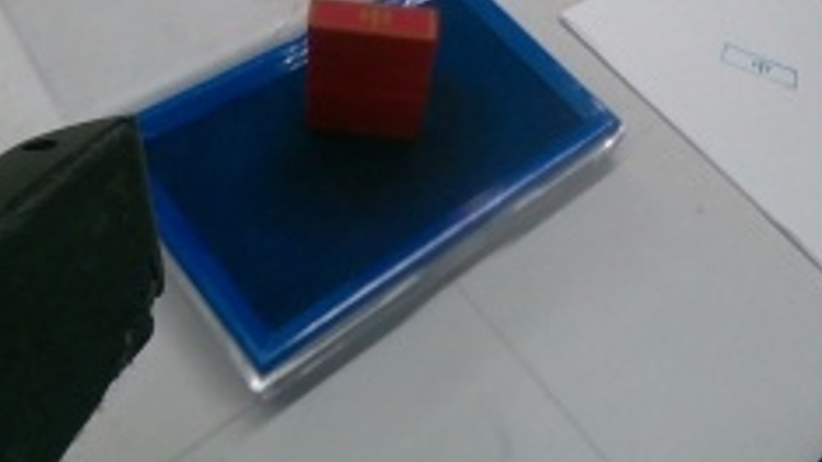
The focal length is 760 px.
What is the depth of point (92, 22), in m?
0.209
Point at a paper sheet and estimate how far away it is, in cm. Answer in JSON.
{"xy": [760, 71], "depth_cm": 28.6}
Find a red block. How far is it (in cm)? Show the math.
Pixel: (372, 40)
Edge pixels: (308, 62), (429, 75)
Size in the image = sqrt((429 - 308)**2 + (75 - 62)**2) = 122 px
Physical size ~ 3.2 cm
Distance = focal length * physical size / size in the image = 760 * 3.2 / 122 = 19.9 cm
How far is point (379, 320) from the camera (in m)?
0.207
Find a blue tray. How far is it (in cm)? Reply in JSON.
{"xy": [313, 218], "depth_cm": 20.5}
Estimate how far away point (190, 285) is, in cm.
19.1
